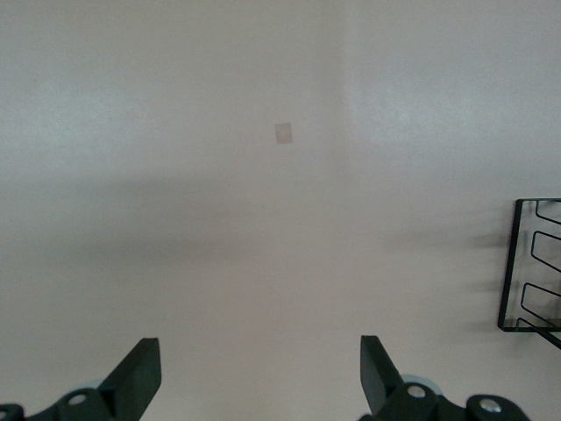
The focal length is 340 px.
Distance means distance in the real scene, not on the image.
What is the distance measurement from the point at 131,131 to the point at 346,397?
1.881ft

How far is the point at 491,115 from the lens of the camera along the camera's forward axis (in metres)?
0.505

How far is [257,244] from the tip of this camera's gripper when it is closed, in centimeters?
37.9

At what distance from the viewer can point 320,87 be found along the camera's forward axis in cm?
49.4

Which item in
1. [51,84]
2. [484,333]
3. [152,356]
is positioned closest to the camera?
[152,356]

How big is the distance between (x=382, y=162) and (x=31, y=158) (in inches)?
21.02

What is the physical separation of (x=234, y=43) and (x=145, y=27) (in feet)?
0.417

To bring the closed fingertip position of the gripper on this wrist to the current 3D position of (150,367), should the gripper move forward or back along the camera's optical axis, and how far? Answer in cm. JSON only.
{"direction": "back", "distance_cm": 2.4}

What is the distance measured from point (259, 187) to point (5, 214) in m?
0.400

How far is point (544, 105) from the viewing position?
50.3 centimetres

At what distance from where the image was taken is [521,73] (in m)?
0.493

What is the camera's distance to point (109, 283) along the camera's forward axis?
0.553 m

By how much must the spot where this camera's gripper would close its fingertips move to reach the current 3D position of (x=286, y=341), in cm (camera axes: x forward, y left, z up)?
(41.4, -1.5, -15.5)

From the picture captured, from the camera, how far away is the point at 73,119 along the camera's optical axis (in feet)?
1.639

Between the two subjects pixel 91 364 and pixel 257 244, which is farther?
pixel 91 364

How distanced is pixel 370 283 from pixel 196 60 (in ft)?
1.423

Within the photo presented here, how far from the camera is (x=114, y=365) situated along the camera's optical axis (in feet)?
1.914

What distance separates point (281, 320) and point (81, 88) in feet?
1.548

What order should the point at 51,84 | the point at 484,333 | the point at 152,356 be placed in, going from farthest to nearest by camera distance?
the point at 484,333 > the point at 51,84 > the point at 152,356

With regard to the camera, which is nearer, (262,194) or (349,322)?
(262,194)

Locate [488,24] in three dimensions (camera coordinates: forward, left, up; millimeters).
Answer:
(479, -292, 269)

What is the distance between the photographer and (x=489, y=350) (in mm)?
586

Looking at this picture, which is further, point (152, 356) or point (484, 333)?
point (484, 333)

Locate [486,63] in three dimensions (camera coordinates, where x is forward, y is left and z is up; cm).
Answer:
(49.0, -29.6, 21.9)

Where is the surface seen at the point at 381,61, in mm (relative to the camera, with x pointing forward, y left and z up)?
(488, -142, 220)

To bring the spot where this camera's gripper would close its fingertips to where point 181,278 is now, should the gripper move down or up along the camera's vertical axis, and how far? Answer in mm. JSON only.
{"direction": "down", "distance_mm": 42}

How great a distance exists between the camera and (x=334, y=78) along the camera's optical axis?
49.2 centimetres
